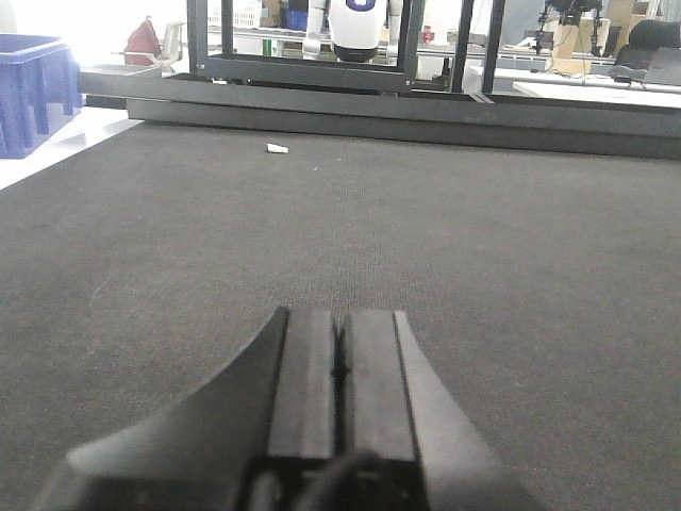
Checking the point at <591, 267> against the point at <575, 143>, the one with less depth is the point at <591, 267>.
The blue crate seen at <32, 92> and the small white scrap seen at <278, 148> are 45.2 centimetres apart.
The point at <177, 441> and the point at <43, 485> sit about 24.0 centimetres from each other.
